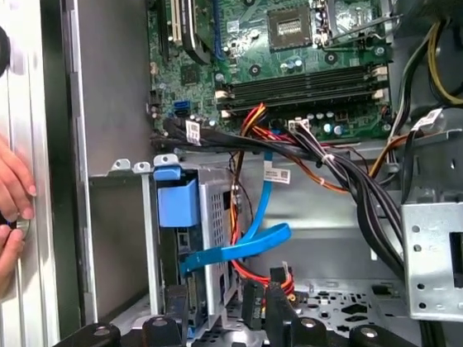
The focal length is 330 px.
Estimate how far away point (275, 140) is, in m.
0.28
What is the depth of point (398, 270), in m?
0.20
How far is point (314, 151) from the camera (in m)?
0.26
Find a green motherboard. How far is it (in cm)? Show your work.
Location: (288, 40)
Opposite edges: (150, 54), (389, 54)
Size in the image = 389 - 150 = 239 px
Physical size: about 24.6 cm
Distance from the camera = focal length * physical size / size in the image = 330 * 24.6 / 239 = 34.0 cm
